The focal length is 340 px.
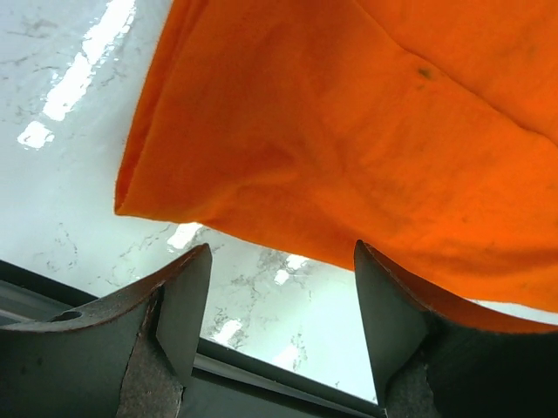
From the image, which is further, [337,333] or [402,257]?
[337,333]

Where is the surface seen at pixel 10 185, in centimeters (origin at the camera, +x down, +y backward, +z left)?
(-1.1, -14.7, 11.9)

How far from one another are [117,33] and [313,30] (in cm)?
7.8

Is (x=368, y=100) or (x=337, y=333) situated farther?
(x=337, y=333)

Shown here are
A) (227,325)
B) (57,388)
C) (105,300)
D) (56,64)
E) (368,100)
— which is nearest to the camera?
(57,388)

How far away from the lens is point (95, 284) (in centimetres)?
18.0

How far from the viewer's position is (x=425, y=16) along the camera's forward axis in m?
0.154

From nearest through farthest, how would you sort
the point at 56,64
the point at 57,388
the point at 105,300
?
the point at 57,388 → the point at 105,300 → the point at 56,64

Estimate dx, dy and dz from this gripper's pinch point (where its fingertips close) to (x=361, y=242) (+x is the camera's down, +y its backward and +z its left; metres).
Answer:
(-0.004, -0.006, -0.037)

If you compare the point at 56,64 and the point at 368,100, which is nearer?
the point at 56,64

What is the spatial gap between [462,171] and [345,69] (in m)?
0.099

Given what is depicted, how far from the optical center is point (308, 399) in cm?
28.5

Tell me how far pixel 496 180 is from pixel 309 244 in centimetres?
12.4

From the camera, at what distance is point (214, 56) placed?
138 millimetres

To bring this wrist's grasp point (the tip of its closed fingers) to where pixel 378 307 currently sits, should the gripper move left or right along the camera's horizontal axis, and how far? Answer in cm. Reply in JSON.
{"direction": "right", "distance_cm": 3.3}

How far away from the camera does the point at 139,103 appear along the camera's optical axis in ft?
0.464

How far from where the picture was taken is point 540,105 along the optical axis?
7.62 inches

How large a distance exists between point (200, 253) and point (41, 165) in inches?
3.25

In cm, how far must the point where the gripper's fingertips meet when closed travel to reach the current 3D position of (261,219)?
3.5

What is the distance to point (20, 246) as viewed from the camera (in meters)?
0.161

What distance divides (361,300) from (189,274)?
0.068 metres

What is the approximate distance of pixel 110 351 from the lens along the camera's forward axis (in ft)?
0.213

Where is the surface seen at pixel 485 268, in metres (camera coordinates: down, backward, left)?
(0.042, -0.245, -0.145)

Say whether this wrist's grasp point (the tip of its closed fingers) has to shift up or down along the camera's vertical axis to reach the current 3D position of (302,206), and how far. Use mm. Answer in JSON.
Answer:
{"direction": "up", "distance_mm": 20}

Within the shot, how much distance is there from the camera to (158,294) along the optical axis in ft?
0.299

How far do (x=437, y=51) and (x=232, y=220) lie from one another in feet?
0.427

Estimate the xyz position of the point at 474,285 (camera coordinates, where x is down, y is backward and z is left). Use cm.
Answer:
(5.4, -24.5, -13.8)
